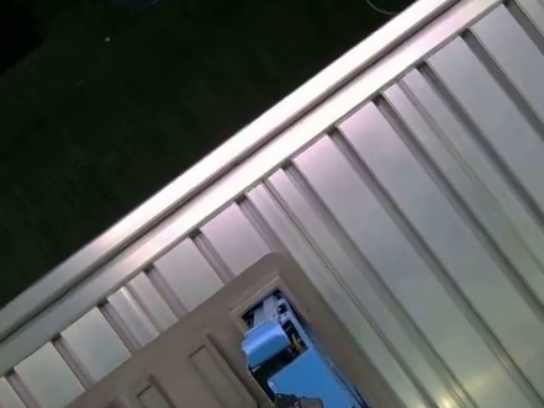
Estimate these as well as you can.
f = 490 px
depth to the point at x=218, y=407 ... 0.318 meters
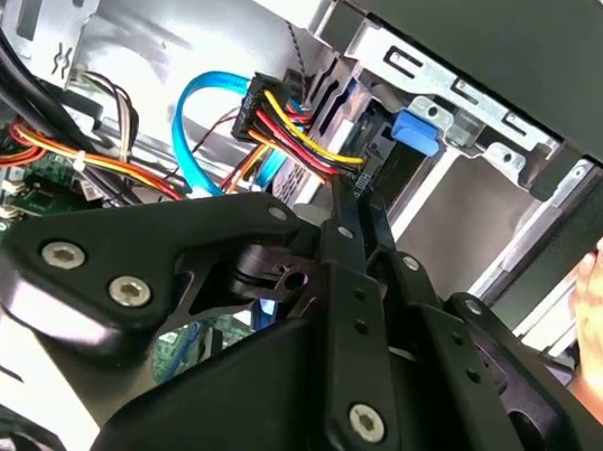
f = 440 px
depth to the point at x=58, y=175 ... 0.300 meters
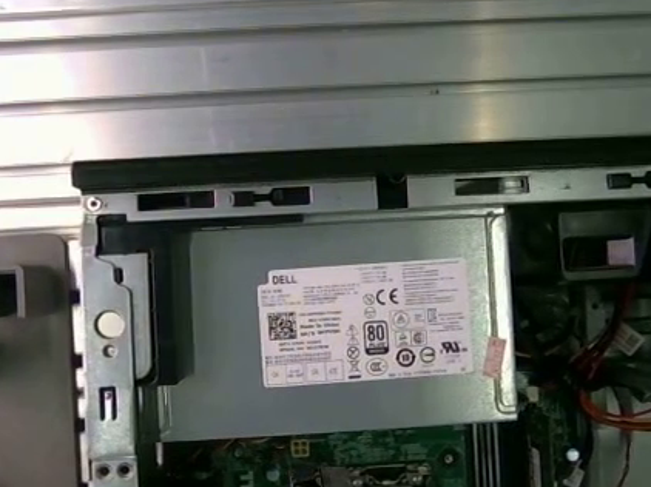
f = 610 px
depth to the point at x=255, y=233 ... 0.221 meters
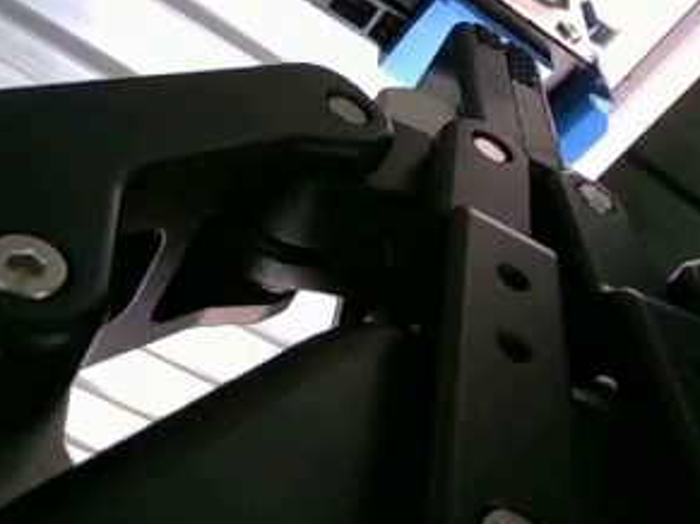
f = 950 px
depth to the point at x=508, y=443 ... 0.075 meters
